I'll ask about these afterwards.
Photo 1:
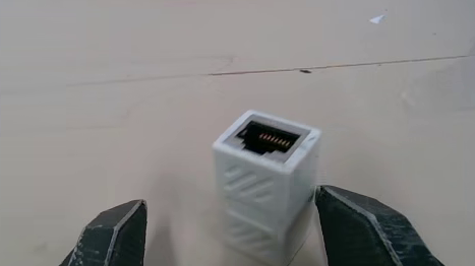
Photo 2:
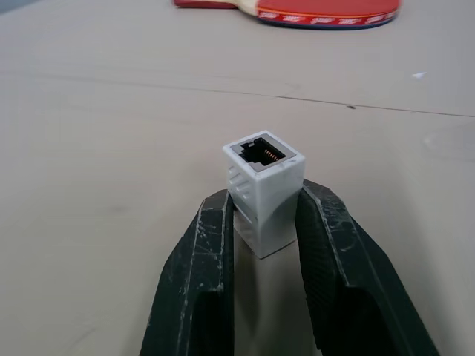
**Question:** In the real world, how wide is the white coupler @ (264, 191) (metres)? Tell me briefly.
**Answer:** 0.021 meters, roughly.

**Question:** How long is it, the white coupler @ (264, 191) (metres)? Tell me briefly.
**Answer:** close to 0.039 meters

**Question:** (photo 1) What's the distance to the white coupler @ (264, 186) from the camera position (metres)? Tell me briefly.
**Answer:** Around 0.090 meters.

